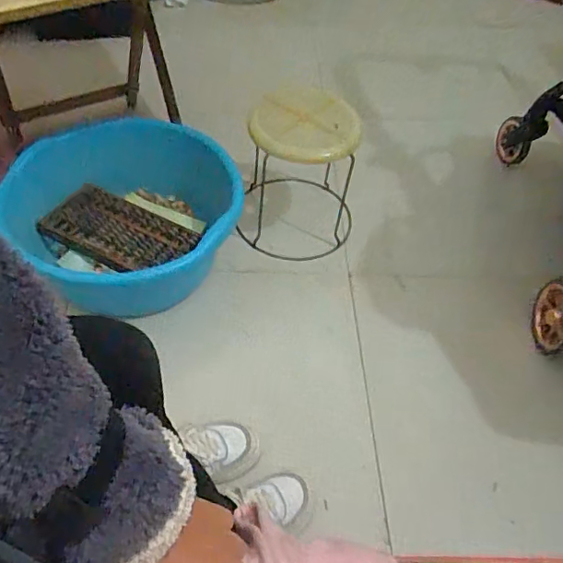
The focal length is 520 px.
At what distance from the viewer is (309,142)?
104.2 centimetres

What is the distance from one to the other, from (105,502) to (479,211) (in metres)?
1.156

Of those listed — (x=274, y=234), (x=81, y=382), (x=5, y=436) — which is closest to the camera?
(x=5, y=436)

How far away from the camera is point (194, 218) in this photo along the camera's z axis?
1.164m

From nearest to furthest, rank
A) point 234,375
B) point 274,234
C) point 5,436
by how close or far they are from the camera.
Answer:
1. point 5,436
2. point 234,375
3. point 274,234

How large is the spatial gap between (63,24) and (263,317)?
4.041ft

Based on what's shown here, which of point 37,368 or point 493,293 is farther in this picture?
point 493,293

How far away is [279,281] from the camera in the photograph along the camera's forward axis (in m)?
1.123

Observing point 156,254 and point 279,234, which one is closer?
point 156,254

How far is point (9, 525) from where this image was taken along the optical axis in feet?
0.885

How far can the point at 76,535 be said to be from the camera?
27.9 centimetres

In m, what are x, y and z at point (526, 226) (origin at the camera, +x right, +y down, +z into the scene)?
(0.535, -0.122, 1.207)

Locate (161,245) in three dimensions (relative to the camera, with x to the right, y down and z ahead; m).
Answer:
(-0.255, -0.076, 1.078)

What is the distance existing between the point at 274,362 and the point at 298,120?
511 mm

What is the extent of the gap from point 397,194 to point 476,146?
25.2cm

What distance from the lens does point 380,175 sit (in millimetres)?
1346

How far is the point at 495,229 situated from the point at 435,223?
0.417 feet

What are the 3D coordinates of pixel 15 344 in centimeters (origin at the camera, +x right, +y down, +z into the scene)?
(-13.8, 3.2, 25.6)

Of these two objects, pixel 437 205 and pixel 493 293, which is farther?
pixel 437 205

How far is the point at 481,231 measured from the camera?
1.224 metres

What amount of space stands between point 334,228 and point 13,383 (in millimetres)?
1018

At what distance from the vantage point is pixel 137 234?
1.087m

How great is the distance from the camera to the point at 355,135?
1.013 metres
